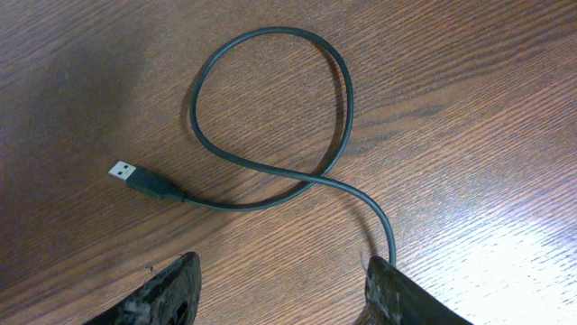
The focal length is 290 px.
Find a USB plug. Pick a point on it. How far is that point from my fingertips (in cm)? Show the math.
Where the fingertips would meet: at (285, 269), depth ≈ 9.5 cm
USB plug: at (142, 181), depth ≈ 18.9 cm
Ahead = object depth − fingertip depth = 18.9 − 9.5 = 9.4 cm
Right of the fingertips ≈ -9.3 cm
Down from the fingertips ≈ -2.2 cm
Total distance = √(ahead² + right² + down²) = √(9.4² + (-9.3)² + (-2.2)²) = 13.4 cm
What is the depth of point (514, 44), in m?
0.19
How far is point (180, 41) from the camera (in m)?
0.21
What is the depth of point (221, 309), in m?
0.19
